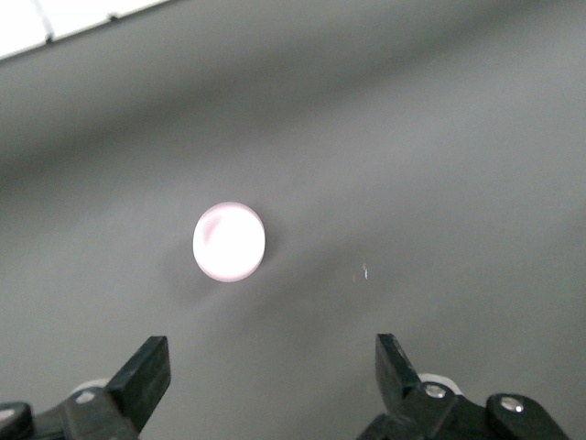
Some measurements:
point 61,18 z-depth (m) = 0.406
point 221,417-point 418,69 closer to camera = point 221,417
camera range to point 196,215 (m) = 0.450
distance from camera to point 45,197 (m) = 0.406
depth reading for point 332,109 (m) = 0.499
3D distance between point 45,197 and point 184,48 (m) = 0.247
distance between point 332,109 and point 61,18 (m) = 0.343
